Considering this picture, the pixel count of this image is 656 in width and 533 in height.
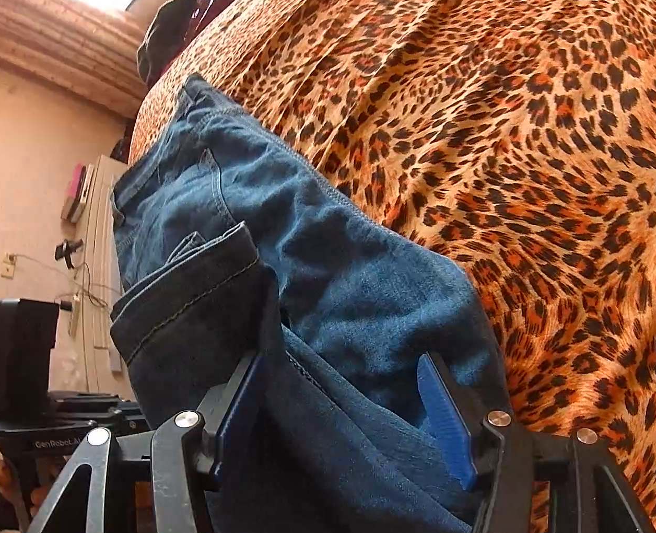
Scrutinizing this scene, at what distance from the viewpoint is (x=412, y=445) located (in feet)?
0.34

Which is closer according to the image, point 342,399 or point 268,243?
point 342,399

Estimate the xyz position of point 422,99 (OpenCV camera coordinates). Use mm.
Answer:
(56, -100, 168)

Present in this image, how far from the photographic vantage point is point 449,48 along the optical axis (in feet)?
0.54

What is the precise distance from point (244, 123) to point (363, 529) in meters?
0.26

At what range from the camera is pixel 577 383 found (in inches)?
3.84

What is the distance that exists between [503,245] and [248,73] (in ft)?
0.90

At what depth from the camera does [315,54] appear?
22.7cm

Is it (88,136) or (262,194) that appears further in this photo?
(88,136)

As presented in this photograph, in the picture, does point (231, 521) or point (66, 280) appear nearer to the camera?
point (231, 521)

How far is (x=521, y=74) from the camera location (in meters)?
0.14

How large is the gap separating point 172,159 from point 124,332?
0.19 meters

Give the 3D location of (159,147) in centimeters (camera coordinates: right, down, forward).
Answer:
(-17.2, -12.1, 27.9)

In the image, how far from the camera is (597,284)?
10.1 cm

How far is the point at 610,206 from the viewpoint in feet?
0.33

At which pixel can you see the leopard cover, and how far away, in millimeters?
(565, 174), 115 millimeters

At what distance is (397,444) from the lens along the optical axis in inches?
4.17

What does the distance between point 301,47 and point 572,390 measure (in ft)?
1.04
